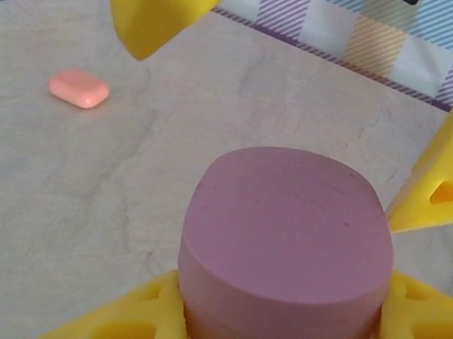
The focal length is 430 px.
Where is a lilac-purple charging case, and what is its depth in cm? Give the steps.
Pixel: (284, 270)
Edges: (181, 246), (385, 294)
Size in pixels = √((385 − 181)² + (294 − 246)²) = 210 px
Physical size ≈ 3.4 cm
Depth = focal length × physical size ÷ size in pixels = 430 × 3.4 ÷ 210 = 7.0 cm
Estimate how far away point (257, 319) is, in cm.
6.3
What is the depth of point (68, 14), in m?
0.624
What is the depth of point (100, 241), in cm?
34.4
